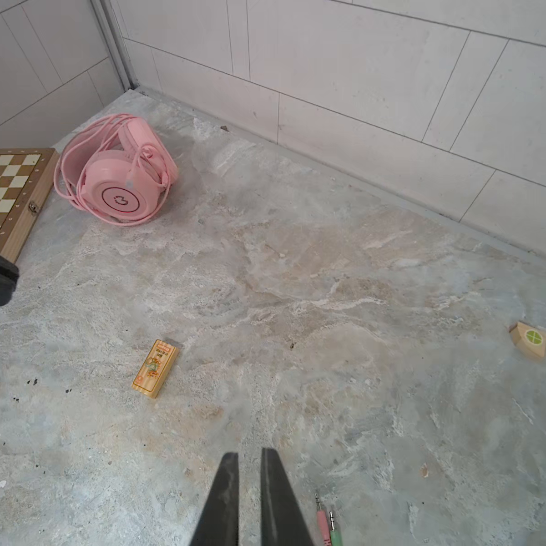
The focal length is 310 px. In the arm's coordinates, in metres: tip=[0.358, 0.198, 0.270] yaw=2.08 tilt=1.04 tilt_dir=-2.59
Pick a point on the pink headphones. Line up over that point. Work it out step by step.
Pink headphones: at (117, 183)
Going straight down, the gripper lands at: (263, 494)
Gap right in the image ≈ -0.183 m
Gap up in the image ≈ 0.336 m
Image right, in the arm's axes = (cos(yaw), sin(yaw)) = (cos(2.08), sin(2.08)) = (-0.487, 0.873)
Image up, in the arm's axes = (-sin(yaw), cos(yaw)) = (-0.873, -0.487)
Move = gap right · image right + gap up · image up = -0.183 · (-0.487, 0.873) + 0.336 · (-0.873, -0.487) = (-0.204, -0.323) m
Goal = tip + move = (0.358, 0.198) + (-0.204, -0.323) = (0.154, -0.125) m
Distance to move = √((-0.204)² + (-0.323)²) = 0.382 m
Lined up already (within 0.02 m)? 0.382 ≥ 0.02, so no
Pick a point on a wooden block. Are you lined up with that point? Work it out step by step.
Wooden block: at (153, 372)
Going straight down, the gripper lands at: (263, 494)
Gap right in the image ≈ -0.124 m
Gap up in the image ≈ 0.115 m
Image right, in the arm's axes = (cos(yaw), sin(yaw)) = (cos(2.08), sin(2.08)) = (-0.487, 0.873)
Image up, in the arm's axes = (-sin(yaw), cos(yaw)) = (-0.873, -0.487)
Move = gap right · image right + gap up · image up = -0.124 · (-0.487, 0.873) + 0.115 · (-0.873, -0.487) = (-0.040, -0.164) m
Goal = tip + move = (0.358, 0.198) + (-0.040, -0.164) = (0.318, 0.034) m
Distance to move = √((-0.040)² + (-0.164)²) = 0.169 m
Lined up (within 0.02 m)? 0.169 ≥ 0.02, so no
